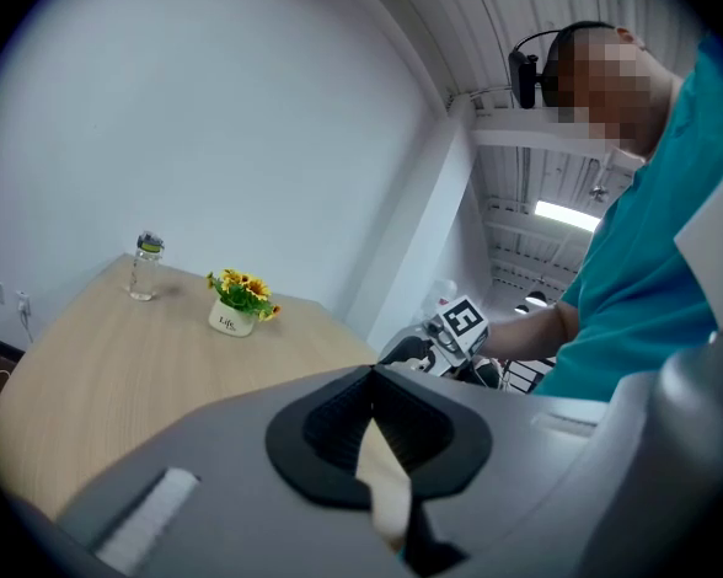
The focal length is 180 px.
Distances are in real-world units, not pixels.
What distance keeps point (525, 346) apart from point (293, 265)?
985mm

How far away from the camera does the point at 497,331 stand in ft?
1.068

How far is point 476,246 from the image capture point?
118.32 inches

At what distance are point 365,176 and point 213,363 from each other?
1155mm

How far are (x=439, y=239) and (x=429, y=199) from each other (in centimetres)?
37.9

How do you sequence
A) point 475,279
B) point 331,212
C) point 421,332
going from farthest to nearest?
1. point 475,279
2. point 331,212
3. point 421,332

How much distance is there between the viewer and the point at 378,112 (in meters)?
0.869

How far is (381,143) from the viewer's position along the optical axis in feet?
3.252

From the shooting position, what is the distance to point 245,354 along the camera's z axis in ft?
1.340

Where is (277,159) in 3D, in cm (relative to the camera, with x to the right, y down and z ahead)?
(-38.0, -57.6, 68.0)

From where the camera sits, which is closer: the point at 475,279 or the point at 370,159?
the point at 370,159

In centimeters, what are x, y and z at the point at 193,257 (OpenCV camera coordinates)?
(-69.9, -12.0, 61.4)

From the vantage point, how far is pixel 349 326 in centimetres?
136.0

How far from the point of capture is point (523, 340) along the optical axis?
302mm

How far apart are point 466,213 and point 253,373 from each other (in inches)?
113.36

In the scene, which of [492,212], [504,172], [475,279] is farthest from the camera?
[475,279]

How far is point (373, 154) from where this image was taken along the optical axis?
3.248 feet

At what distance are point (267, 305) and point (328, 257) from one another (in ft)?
2.220

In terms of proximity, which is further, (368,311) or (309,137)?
(368,311)

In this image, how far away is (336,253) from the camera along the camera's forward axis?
1.114 m

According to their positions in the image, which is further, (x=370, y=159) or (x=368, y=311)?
(x=368, y=311)

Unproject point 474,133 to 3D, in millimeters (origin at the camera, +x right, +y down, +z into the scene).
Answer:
(1056, -1439, 1239)

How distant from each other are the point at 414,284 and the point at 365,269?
0.403 m
